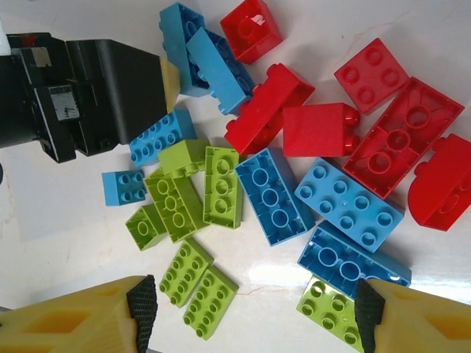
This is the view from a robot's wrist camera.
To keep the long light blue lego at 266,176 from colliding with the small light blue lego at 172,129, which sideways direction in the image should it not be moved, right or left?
left
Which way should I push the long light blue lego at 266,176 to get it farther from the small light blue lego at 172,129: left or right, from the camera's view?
right
